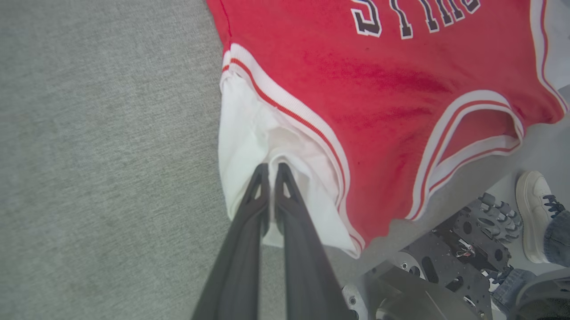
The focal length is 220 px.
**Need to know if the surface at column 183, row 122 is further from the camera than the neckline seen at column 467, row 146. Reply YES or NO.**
NO

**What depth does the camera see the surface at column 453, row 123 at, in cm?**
Somewhere near 16.0 cm.

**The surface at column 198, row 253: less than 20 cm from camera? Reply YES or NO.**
YES

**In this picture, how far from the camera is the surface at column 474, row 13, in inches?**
7.4 in.

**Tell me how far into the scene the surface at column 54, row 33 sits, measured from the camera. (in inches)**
I'd say 4.7 in.

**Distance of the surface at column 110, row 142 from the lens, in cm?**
It's roughly 12.3 cm from the lens.

